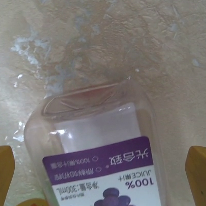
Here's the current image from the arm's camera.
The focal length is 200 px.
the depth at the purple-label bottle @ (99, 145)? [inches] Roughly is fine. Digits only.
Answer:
4
